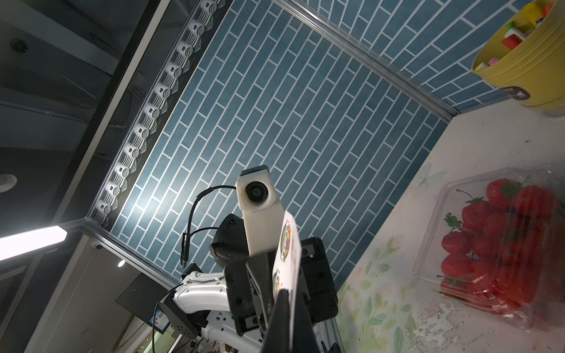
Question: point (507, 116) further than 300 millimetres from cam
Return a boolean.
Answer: True

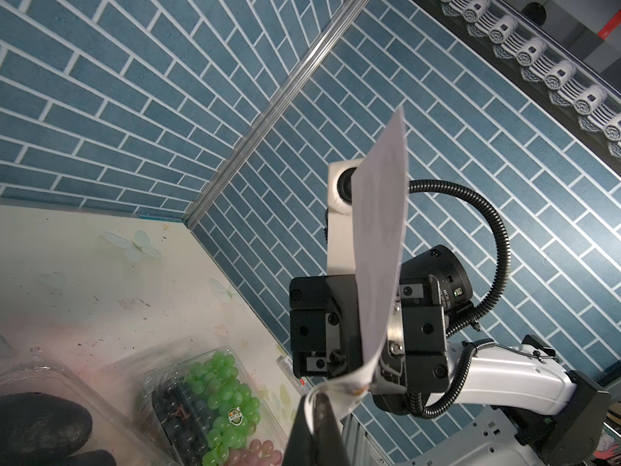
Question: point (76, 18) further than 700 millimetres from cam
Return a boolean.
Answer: False

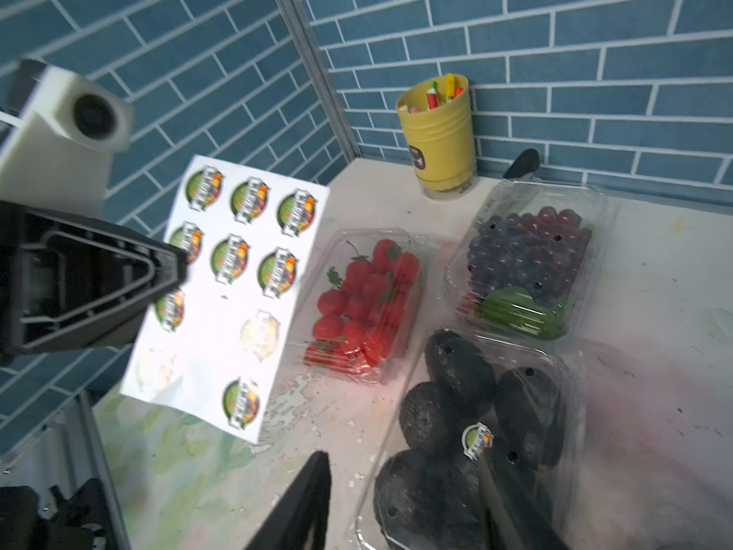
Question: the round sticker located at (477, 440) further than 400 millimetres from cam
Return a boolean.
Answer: False

